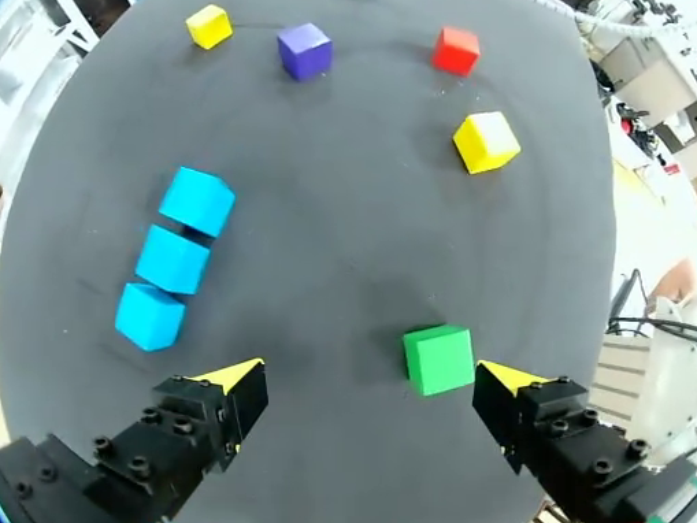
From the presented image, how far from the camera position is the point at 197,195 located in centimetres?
14.2

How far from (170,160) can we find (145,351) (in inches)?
5.38

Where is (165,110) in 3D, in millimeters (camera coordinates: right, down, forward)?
(-157, -125, 182)

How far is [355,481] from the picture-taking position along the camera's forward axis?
15.0 centimetres

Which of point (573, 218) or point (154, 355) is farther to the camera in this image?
point (573, 218)

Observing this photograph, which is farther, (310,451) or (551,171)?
(551,171)

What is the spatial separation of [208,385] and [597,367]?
0.275 metres

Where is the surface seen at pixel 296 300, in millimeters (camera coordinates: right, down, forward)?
(-31, 23, 166)

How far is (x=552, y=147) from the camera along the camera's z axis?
0.190 m

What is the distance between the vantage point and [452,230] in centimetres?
17.5

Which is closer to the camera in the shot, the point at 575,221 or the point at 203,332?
the point at 203,332

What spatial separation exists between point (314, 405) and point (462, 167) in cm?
18.4

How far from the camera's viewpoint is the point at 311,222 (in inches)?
6.79

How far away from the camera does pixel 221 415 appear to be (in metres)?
0.067

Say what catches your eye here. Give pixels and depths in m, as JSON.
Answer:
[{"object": "green cube", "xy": [438, 358], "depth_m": 0.135}]

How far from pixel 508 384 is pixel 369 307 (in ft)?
0.328

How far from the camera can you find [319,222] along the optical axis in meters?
0.173

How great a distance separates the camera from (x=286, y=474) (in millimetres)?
149
